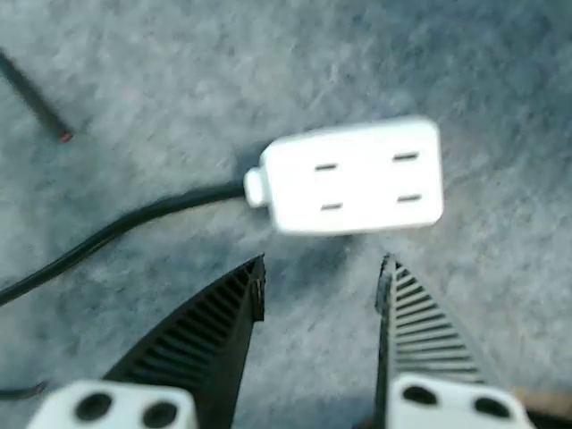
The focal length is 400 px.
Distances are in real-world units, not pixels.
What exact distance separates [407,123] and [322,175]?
3.3 centimetres

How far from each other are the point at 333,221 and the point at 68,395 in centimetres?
9.8

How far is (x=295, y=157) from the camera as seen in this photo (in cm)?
14.5

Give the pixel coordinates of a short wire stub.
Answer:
(36,100)

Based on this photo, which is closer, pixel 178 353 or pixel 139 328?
pixel 178 353

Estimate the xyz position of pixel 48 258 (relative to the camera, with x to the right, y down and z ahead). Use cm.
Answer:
(-11.8, 2.3, 20.1)

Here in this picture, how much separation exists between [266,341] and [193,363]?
8.9 cm

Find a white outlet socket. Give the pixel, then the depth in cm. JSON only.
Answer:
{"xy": [353, 177], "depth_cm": 14.2}

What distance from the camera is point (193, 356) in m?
0.091

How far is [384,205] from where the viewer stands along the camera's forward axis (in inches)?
5.57

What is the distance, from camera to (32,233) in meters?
0.200

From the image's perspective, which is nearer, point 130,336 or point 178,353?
point 178,353

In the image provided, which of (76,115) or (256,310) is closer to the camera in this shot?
(256,310)

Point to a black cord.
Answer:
[114, 228]

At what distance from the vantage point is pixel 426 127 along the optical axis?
13.2 cm

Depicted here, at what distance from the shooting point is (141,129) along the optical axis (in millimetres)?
165

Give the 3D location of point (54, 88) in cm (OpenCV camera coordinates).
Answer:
(-10.0, -5.3, 17.4)

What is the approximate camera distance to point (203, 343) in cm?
9.5

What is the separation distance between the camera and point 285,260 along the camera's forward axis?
16.2 centimetres

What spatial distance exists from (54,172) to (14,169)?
0.081 ft
